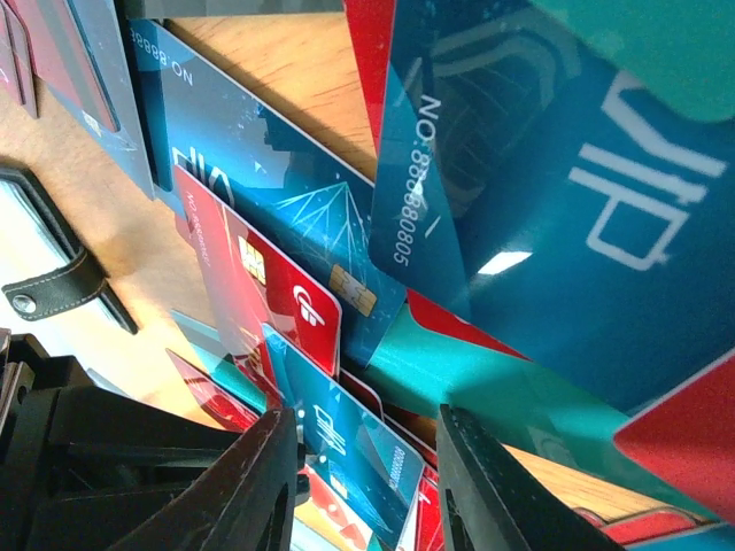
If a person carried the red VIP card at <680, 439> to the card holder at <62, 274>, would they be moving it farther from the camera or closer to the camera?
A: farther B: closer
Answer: A
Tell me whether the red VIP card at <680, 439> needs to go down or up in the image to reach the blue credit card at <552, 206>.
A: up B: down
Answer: A
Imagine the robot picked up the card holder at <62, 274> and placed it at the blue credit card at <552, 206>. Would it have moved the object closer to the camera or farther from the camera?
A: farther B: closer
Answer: B
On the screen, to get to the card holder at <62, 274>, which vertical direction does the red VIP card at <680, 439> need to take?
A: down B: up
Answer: B
